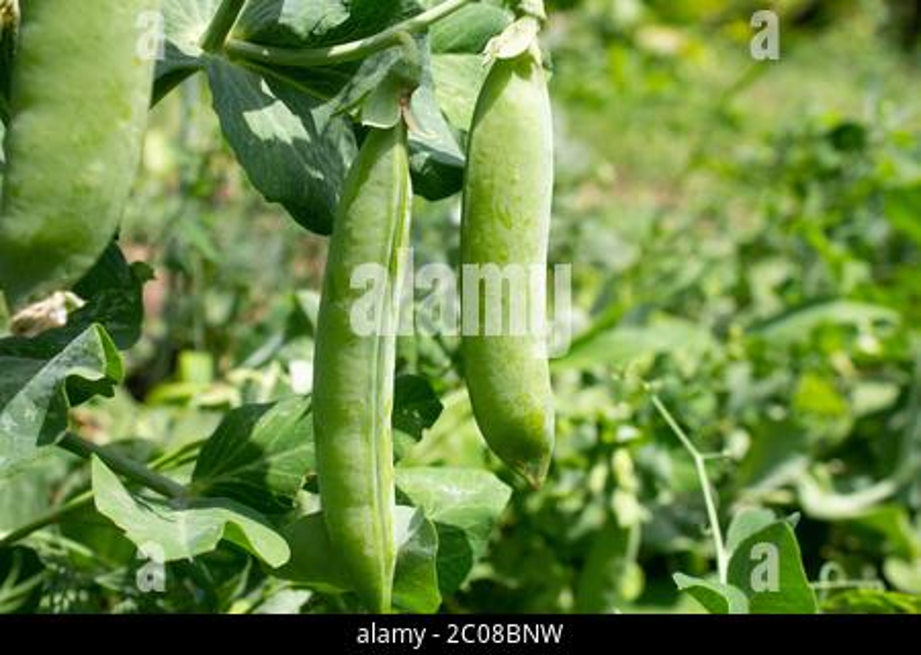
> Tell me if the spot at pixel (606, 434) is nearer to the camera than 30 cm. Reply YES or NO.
NO
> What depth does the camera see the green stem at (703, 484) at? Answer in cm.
51 cm
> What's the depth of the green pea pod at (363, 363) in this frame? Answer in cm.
37 cm
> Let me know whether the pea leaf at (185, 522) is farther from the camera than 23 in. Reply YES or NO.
NO
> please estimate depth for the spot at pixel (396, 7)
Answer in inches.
16 in
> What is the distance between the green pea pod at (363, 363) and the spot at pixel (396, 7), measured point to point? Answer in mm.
77 mm
